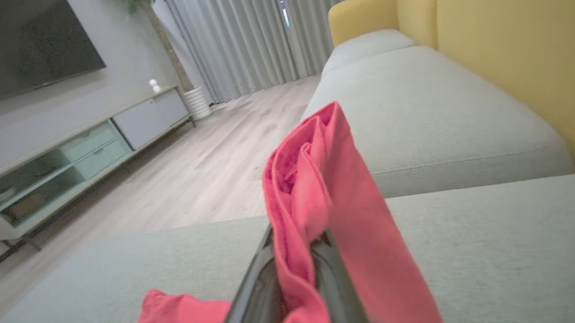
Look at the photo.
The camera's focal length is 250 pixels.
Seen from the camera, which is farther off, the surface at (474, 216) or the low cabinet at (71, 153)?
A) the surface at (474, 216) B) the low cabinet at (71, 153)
B
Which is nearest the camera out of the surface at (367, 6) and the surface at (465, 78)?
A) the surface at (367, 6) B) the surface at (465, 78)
B
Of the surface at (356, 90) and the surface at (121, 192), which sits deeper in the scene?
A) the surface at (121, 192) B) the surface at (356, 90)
A
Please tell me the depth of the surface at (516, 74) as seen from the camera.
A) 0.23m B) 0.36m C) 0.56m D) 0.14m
C
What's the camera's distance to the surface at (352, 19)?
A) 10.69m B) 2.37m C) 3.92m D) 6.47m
B
